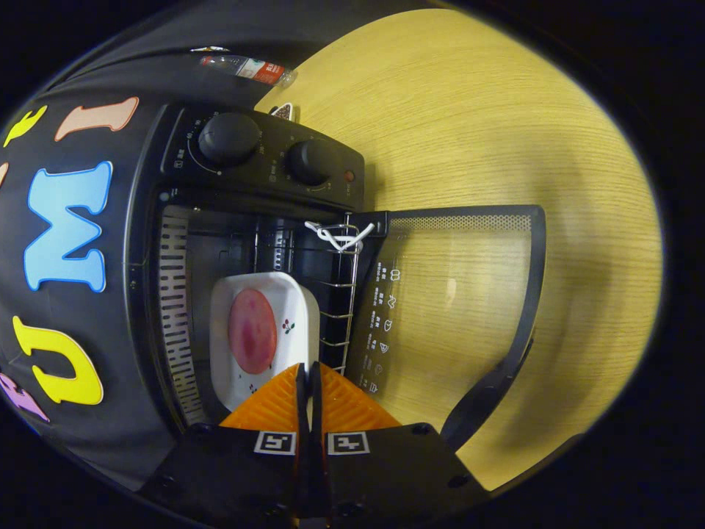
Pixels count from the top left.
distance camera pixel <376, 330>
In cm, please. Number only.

19.1

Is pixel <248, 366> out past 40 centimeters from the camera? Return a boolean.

false

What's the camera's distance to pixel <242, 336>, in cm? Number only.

19.3

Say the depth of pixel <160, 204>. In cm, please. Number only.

9.1

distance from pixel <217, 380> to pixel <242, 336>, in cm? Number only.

7.7

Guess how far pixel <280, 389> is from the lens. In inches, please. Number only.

4.1

